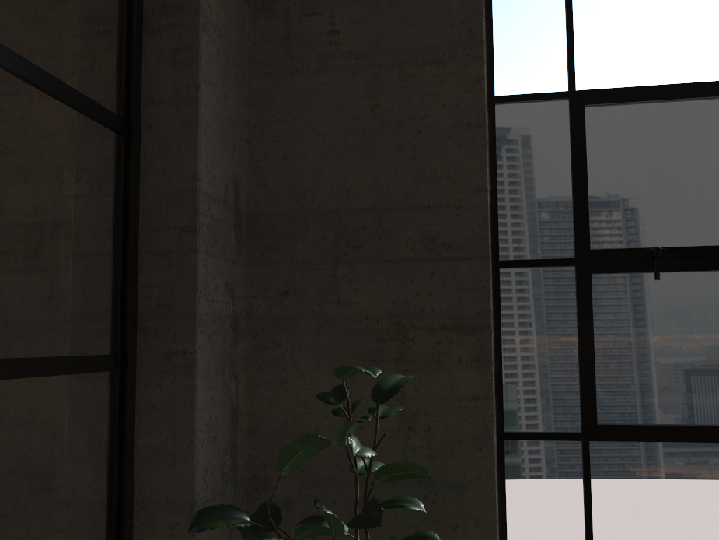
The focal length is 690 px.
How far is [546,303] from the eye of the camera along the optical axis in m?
2.51

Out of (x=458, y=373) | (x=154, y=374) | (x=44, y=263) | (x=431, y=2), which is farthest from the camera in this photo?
(x=431, y=2)

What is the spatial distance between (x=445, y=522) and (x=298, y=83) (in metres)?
1.72

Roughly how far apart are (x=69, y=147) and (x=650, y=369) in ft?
6.65

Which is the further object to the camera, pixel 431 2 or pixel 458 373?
pixel 431 2

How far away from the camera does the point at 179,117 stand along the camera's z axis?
2282 millimetres

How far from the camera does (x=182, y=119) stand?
228cm

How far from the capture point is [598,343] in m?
2.46

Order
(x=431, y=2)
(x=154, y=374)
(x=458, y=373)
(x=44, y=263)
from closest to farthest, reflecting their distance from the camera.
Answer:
(x=44, y=263) → (x=154, y=374) → (x=458, y=373) → (x=431, y=2)

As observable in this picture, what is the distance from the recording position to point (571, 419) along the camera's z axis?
8.04ft

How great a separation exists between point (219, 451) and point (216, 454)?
0.10 feet

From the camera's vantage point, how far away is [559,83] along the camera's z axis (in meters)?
2.58

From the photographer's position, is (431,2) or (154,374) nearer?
(154,374)

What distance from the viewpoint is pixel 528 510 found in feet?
8.02

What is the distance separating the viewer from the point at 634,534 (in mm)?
2374

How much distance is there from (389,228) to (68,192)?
3.67 ft

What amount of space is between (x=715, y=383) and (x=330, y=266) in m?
1.42

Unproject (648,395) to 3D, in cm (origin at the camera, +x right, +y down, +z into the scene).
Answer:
(102, 44, 241)

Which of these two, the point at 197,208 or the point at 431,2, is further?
the point at 431,2

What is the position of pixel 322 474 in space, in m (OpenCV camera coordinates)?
(-0.14, 0.75, 2.52)

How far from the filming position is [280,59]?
8.90 ft

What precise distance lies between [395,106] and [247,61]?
2.05 feet

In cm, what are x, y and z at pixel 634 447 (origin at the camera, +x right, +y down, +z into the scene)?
(97, 62, 240)
